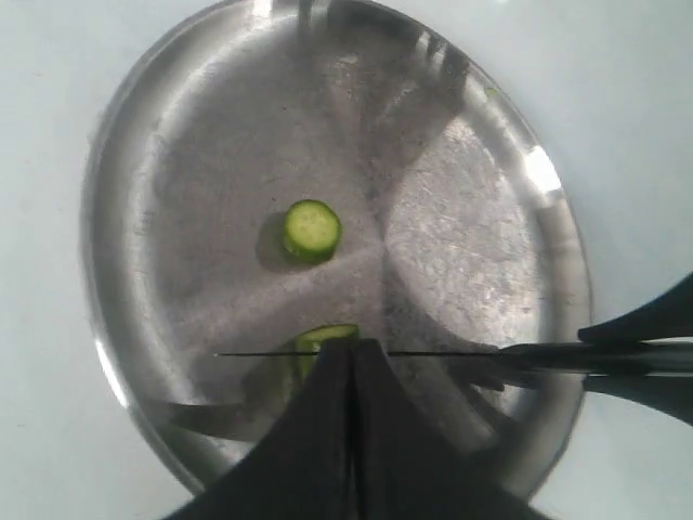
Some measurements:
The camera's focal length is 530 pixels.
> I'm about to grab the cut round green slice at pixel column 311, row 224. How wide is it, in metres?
about 0.024 metres
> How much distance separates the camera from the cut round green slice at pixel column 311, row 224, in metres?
about 0.224 metres
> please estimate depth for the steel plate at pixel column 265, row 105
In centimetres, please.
about 24.7 centimetres
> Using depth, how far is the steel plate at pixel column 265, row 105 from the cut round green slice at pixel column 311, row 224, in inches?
about 2.5 inches
